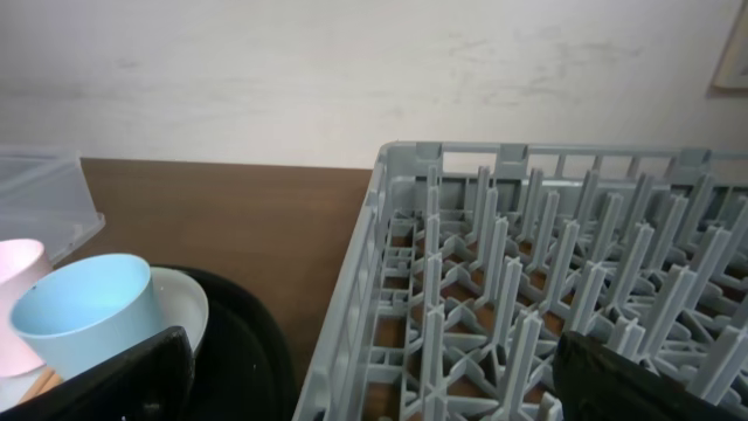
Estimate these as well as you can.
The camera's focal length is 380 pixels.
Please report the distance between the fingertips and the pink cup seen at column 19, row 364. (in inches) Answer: 13.3 inches.
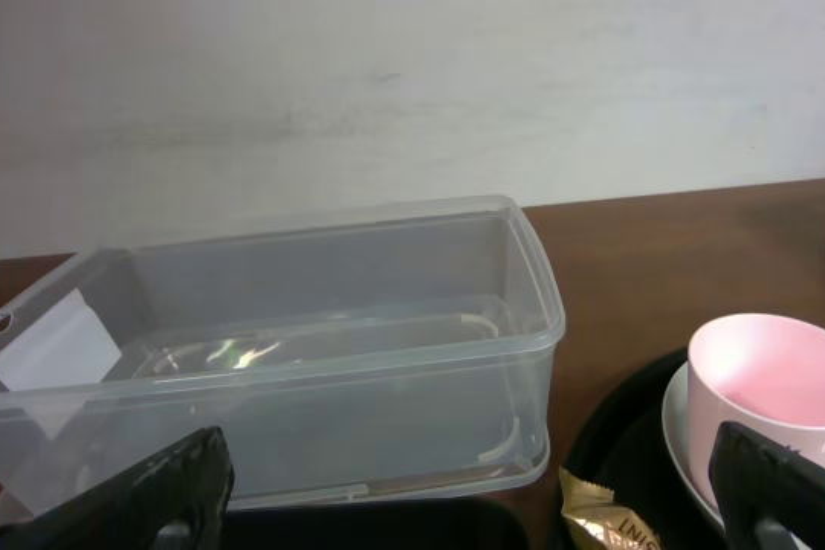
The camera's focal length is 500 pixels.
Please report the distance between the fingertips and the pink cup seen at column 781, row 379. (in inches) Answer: 8.7 inches.
